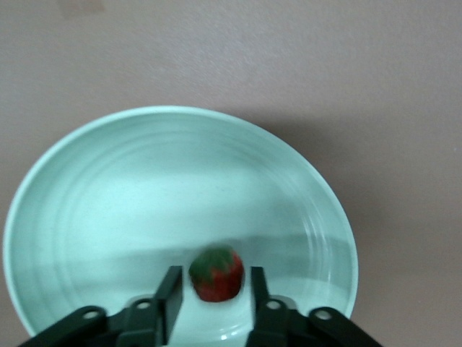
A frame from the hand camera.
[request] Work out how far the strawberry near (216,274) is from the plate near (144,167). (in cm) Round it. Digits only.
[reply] 7
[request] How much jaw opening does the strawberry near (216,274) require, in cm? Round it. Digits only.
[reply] 3
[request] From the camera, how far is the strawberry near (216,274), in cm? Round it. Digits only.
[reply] 16
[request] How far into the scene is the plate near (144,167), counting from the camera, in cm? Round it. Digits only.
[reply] 16
